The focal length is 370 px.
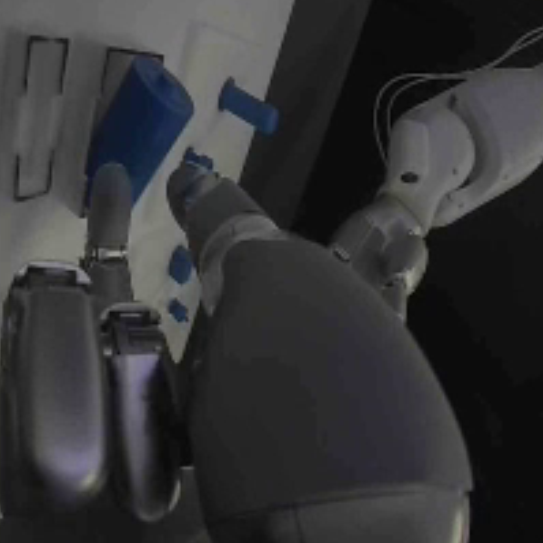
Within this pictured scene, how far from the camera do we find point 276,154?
464 millimetres

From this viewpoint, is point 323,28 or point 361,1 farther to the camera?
point 361,1

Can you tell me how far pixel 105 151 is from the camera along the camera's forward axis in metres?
0.144

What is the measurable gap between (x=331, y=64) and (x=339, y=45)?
0.099ft

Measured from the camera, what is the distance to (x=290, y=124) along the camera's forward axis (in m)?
0.465

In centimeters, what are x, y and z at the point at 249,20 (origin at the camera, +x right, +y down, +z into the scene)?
(-1.1, -15.4, 25.8)

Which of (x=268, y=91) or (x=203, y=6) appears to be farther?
(x=268, y=91)

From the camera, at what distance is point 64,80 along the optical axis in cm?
12.1

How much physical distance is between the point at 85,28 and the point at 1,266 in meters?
0.098

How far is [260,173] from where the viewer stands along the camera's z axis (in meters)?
0.433

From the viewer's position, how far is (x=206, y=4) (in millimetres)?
203

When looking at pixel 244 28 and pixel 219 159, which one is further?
pixel 219 159

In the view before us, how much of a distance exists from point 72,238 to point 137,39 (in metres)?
0.094

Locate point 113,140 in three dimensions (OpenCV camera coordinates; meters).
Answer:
(-0.066, -0.046, 0.143)

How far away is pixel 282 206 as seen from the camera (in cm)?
61.1

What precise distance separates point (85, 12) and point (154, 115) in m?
0.050

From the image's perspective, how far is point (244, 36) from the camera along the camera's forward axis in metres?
0.261

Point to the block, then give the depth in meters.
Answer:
(132,113), 0.139 meters
